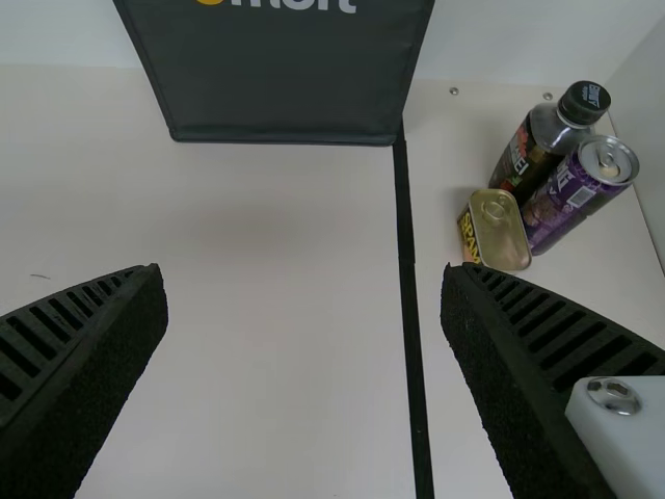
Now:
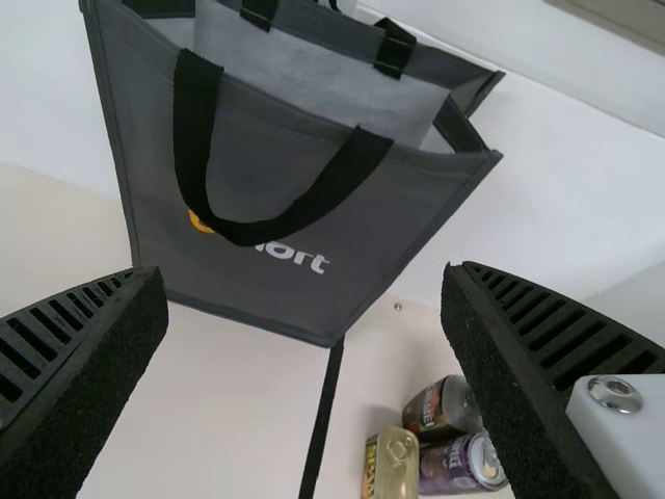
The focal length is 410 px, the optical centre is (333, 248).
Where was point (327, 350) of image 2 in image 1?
[389, 148]
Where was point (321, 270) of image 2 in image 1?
[352, 8]
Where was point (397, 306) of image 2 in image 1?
[453, 90]
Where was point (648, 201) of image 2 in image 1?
out of view
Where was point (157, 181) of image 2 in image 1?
out of view
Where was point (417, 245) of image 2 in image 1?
out of view
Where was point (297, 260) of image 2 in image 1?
[322, 5]
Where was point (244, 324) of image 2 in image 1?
[294, 145]
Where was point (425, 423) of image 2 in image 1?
[518, 171]
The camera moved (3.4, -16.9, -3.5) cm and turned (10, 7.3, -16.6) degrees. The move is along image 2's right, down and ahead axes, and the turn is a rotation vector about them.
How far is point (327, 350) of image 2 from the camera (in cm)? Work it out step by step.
In image 1: (389, 148)
Lens distortion: small
With the camera's turn undone = (389, 148) rotated by (-10, -7.3, 16.6) degrees = (351, 233)
Disparity in y = 233 − 350 = -117 px
Pixels from centre = 233 − 248 = -15 px
Depth = (focal length × move down − pixels from centre × move ahead) ÷ disparity = (410 × (-16.9) − (-15) × (-3.5)) ÷ (-117) = (-6929 − 52.5) ÷ (-117) = -6981.5 ÷ (-117) = 59.7 cm
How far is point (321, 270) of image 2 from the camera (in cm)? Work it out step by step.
In image 1: (352, 8)
Lens distortion: small
With the camera's turn undone = (352, 8) rotated by (-10, -7.3, 16.6) degrees = (353, 103)
Disparity in y = 103 − 270 = -167 px
Pixels from centre = 103 − 248 = -145 px
Depth = (focal length × move down − pixels from centre × move ahead) ÷ disparity = (410 × (-16.9) − (-145) × (-3.5)) ÷ (-167) = (-6929 − 507.5) ÷ (-167) = -7436.5 ÷ (-167) = 44.5 cm
